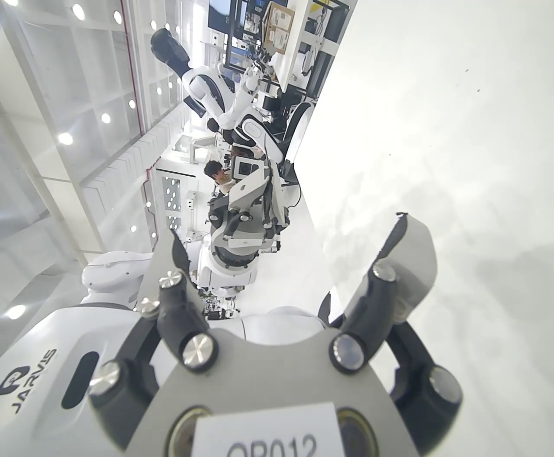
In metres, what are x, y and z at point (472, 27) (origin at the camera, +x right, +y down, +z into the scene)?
(0.174, -0.174, 0.174)

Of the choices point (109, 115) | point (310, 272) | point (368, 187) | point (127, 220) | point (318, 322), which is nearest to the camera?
point (368, 187)

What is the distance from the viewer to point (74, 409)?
274mm

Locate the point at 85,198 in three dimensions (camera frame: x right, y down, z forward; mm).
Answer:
(-3845, -414, 3769)

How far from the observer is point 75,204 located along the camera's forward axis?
11.745ft

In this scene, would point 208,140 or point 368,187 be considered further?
point 208,140

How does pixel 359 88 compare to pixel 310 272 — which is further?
pixel 310 272

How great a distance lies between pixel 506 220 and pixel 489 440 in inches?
5.85

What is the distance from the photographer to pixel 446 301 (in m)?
0.16

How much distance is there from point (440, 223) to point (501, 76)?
122 millimetres

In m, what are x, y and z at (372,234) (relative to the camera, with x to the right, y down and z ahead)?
(0.120, 0.020, 0.255)

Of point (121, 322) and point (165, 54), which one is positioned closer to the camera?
point (121, 322)

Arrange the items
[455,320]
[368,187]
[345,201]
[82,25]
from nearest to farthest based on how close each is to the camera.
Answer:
[455,320]
[368,187]
[345,201]
[82,25]

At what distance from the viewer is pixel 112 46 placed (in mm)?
3844

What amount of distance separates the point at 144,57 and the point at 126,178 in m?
2.81

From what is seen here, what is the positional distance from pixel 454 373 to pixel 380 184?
0.644 ft

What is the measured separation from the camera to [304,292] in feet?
6.37

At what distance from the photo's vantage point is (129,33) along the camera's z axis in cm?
408.7

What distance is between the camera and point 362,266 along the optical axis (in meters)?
0.26

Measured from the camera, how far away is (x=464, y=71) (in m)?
0.18

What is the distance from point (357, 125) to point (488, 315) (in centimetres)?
28.8

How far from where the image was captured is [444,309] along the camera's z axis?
0.16m

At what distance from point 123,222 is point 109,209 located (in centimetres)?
63.8
